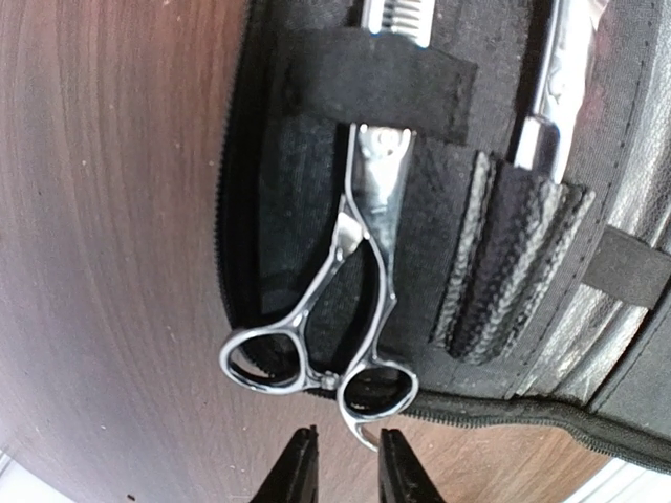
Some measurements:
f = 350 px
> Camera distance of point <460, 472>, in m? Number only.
0.138
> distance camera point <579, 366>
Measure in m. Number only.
0.091
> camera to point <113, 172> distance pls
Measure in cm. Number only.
9.0
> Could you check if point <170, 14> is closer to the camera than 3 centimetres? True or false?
False.
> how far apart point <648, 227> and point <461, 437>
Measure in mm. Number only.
103
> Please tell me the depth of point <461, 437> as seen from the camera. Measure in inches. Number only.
4.9
